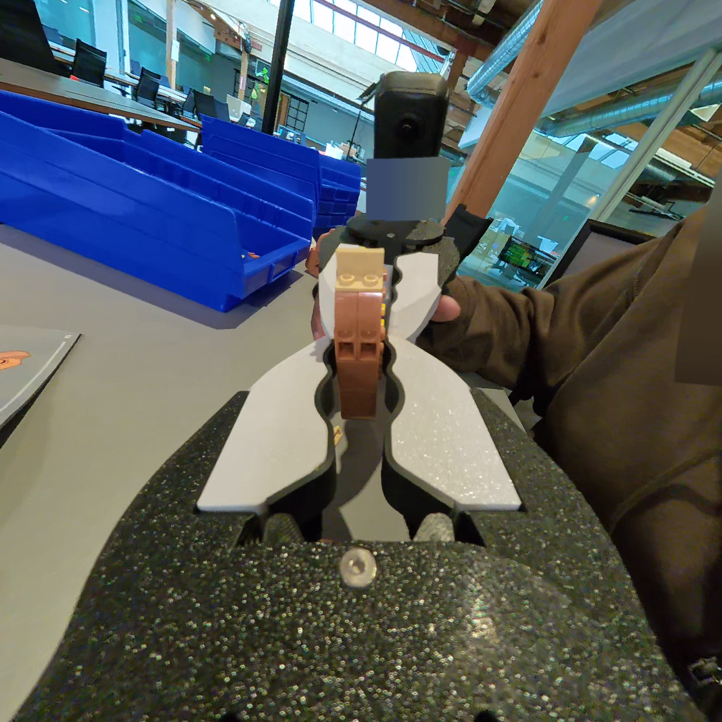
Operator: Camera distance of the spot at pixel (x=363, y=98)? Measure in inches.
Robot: 143.1in from the camera.
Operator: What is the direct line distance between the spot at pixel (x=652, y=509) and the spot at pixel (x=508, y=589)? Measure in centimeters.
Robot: Somewhere around 25.5cm.
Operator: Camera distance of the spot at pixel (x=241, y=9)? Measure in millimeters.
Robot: Its depth is about 4883mm.
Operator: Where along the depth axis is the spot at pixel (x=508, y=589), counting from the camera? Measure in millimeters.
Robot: It's about 47mm away.
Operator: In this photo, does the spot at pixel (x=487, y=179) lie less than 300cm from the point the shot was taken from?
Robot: Yes.
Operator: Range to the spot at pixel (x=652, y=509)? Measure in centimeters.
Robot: 21.2cm or so.
